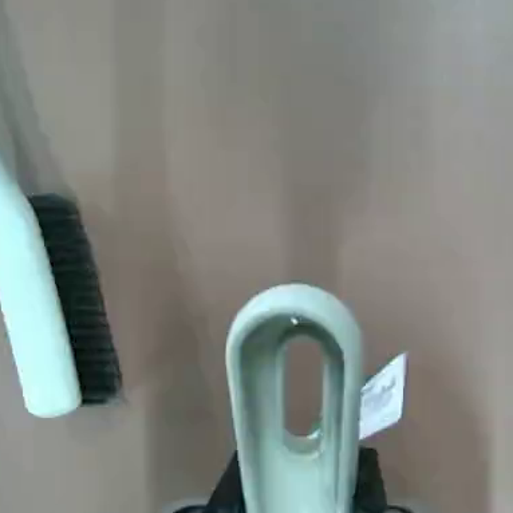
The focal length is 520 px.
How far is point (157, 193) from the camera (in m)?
0.35
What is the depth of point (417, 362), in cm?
34.5
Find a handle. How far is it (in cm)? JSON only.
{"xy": [299, 480], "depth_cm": 15.4}
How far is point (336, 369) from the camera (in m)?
0.14
